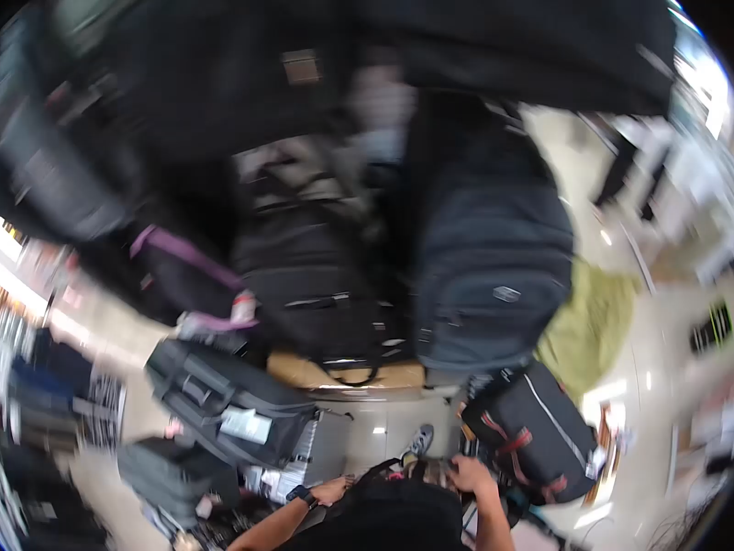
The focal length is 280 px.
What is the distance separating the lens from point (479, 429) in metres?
0.728

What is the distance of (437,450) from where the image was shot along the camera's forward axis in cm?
120.7

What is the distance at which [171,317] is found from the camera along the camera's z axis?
732 mm

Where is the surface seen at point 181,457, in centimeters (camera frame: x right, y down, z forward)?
(-59.1, 59.3, 62.3)

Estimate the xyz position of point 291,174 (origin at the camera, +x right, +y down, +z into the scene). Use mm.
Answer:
(-119, -164, 424)

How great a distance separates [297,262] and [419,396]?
1188 millimetres

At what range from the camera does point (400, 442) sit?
53.53 inches

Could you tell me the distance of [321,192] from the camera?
0.463 m

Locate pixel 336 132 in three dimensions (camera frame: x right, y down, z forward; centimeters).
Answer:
(-5.5, -27.9, 50.0)

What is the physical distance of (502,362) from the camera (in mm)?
646

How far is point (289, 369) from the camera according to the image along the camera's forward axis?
3.467 ft

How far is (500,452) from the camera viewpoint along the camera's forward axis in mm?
624

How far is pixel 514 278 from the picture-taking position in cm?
37.2

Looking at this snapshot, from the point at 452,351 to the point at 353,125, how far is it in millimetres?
539
